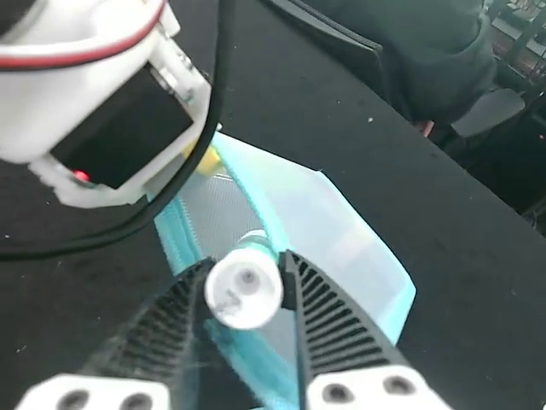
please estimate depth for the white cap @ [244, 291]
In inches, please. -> Looks like 4.5 in.
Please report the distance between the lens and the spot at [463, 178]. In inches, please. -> Estimated at 15.4 in.
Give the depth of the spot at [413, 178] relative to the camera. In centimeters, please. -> Approximately 36.9 cm.
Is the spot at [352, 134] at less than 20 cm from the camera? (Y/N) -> N
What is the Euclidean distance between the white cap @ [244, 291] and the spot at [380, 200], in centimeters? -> Looks like 24.9 cm.
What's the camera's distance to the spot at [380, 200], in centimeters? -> About 33.9 cm from the camera.
